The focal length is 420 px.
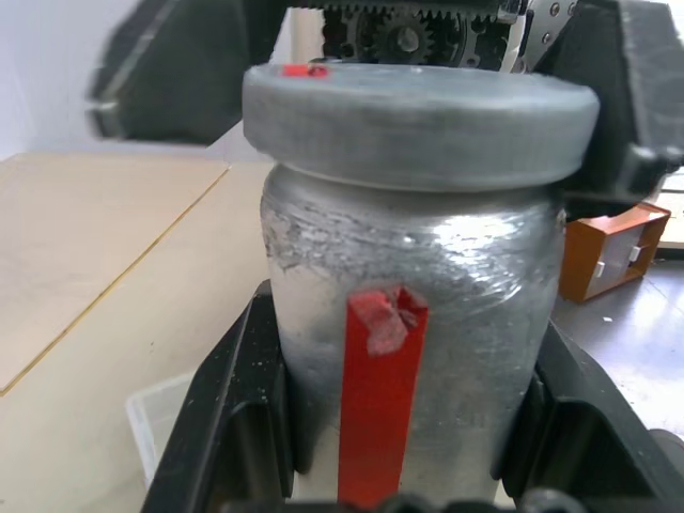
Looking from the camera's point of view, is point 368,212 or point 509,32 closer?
point 368,212

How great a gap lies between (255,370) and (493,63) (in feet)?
0.277

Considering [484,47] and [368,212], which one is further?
[484,47]

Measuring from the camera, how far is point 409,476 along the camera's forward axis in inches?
2.54

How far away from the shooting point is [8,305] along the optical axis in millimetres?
358

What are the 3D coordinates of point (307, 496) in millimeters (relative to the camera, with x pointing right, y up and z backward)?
(-6, -42, -73)

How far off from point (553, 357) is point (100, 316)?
0.366 metres

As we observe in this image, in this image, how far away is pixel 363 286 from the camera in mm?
54

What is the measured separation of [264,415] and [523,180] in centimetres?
4.7

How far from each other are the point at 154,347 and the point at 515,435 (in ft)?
0.986

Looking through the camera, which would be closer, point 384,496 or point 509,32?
point 384,496

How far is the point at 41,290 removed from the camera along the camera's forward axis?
0.377 metres

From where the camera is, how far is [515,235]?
54 millimetres

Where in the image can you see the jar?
[412,322]

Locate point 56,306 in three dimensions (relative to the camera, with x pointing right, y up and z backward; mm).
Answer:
(-246, -41, -358)

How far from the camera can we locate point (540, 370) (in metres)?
0.064

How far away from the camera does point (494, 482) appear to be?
0.071 metres

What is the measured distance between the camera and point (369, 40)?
103mm
